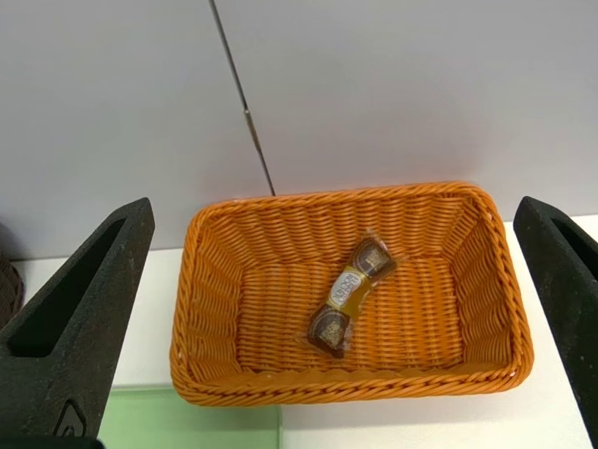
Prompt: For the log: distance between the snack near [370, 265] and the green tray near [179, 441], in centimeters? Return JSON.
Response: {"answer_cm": 24.9}

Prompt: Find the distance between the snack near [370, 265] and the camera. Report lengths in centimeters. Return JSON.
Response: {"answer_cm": 45.7}

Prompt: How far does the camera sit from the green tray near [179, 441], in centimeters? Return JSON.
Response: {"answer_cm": 45.2}

